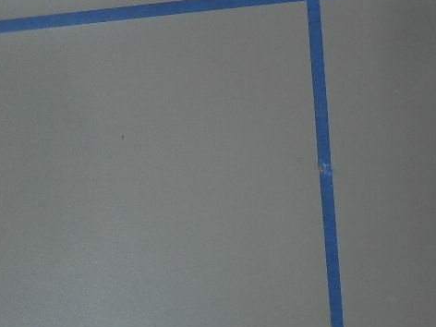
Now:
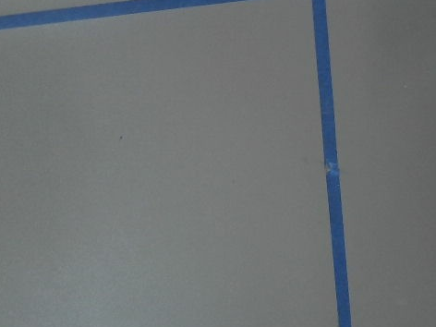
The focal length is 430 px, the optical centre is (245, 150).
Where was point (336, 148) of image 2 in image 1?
[329, 149]
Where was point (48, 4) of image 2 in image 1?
[54, 8]
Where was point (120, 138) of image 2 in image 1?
[122, 137]
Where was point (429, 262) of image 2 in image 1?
[417, 260]
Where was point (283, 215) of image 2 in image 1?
[277, 213]
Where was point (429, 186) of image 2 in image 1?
[418, 187]
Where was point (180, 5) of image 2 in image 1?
[181, 10]
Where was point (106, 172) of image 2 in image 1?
[108, 170]
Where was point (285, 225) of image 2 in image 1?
[280, 223]
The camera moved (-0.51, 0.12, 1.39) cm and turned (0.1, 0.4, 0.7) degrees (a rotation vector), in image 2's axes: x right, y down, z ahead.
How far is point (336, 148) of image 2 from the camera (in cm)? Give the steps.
In image 1: (329, 149)
Lens distortion: small
Without the rotation = (329, 149) rotated by (-0.1, -0.4, -0.7) degrees = (326, 149)
Shift in x = 326 - 336 = -10 px
Pixels from centre = 326 - 245 = 81 px
Depth = (focal length * move right - pixels from centre * move ahead) / shift = (430 * (-0.51) - 81 * 1.39) / (-10) = (-219.3 - 112.59) / (-10) = -331.89 / (-10) = 33.2 cm
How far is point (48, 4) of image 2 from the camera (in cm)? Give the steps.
In image 1: (54, 8)
Lens distortion: small
Without the rotation = (54, 8) rotated by (-0.1, -0.4, -0.7) degrees = (49, 11)
Shift in y = 11 - 4 = 7 px, too small to triangulate
Depth ≈ 32.9 cm
